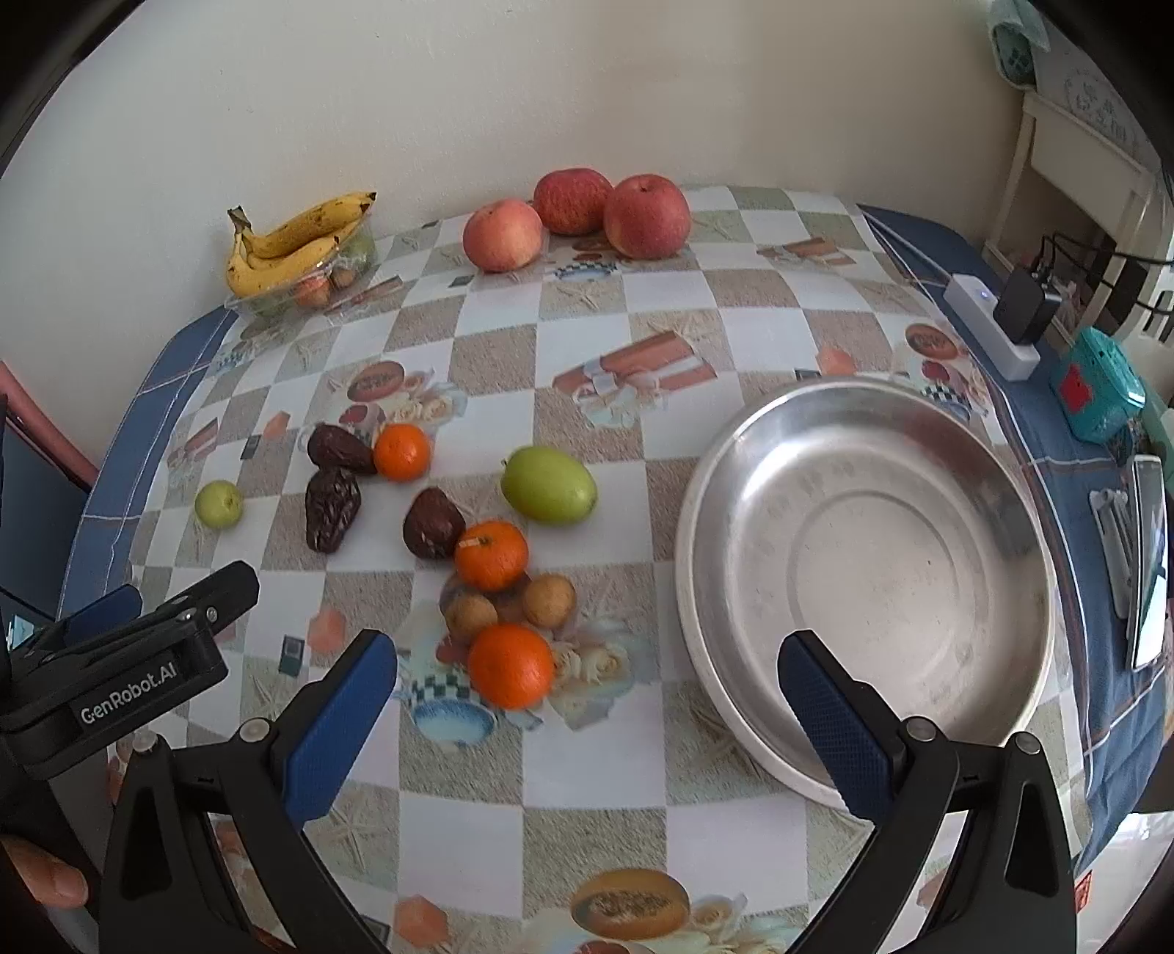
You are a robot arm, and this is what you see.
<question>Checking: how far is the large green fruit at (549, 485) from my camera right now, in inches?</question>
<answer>8.2in</answer>
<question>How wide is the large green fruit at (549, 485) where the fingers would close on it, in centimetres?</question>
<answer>4.9cm</answer>
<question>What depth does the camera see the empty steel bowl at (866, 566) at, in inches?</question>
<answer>7.9in</answer>
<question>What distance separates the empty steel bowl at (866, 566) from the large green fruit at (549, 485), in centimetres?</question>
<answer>16.9cm</answer>
